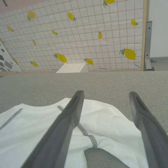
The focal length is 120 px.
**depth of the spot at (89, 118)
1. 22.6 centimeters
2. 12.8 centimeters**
1. 22.6 centimeters

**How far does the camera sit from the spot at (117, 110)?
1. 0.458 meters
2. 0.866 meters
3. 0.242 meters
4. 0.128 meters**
3. 0.242 meters

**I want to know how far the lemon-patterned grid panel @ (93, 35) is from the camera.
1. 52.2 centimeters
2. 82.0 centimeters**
2. 82.0 centimeters

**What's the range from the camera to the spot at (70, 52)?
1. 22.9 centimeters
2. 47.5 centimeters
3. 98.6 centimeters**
3. 98.6 centimeters

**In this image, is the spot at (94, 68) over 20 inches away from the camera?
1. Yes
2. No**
1. Yes

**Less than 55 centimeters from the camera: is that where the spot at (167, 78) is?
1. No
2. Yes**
2. Yes

